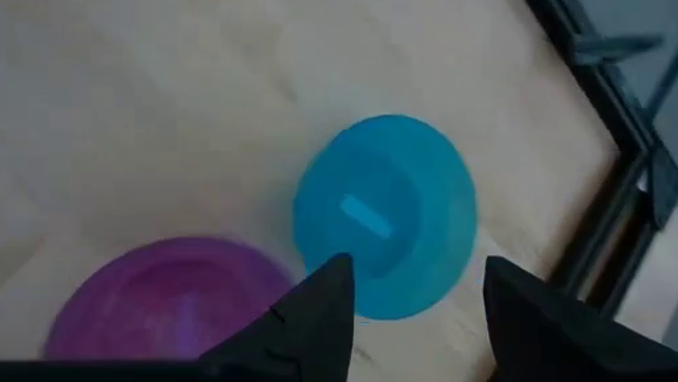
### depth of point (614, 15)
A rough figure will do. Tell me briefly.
It's about 152 centimeters away.

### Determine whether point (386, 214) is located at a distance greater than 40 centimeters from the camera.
No.

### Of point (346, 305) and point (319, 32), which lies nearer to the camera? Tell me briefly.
Point (346, 305) is closest.

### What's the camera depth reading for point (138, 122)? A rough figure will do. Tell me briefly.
24 centimeters.

